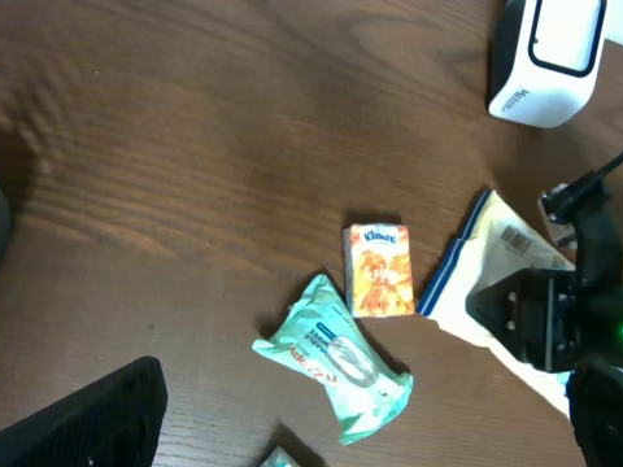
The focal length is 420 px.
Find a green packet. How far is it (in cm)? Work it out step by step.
Pixel: (317, 344)
Opposite edges: (289, 312), (391, 420)
Span in the image = sqrt((391 - 289)^2 + (420 - 312)^2) = 149 px
Physical span: about 11.1 cm
Distance = focal length * physical span / span in the image = 420 * 11.1 / 149 = 31.3 cm
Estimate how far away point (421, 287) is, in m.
0.38
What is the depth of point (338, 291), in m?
0.36
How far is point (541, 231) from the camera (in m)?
0.42
